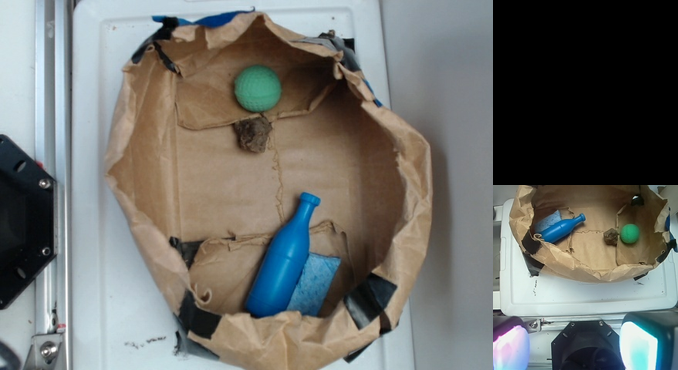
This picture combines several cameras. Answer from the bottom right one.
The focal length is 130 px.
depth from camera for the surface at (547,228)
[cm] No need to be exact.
Relative to the camera, the surface at (547,228) sits at a depth of 27 cm.
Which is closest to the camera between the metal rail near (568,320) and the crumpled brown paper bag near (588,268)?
Of the metal rail near (568,320) and the crumpled brown paper bag near (588,268), nearest the camera position is the crumpled brown paper bag.
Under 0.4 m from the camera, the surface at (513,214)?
yes
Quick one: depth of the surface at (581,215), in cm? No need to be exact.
The range from the camera to the surface at (581,215) is 27 cm.
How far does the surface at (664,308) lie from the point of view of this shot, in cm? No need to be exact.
From the lens, the surface at (664,308) is about 30 cm away.
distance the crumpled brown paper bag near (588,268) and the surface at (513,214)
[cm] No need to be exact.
distance from the crumpled brown paper bag near (588,268) to the surface at (513,214) is roughly 15 cm
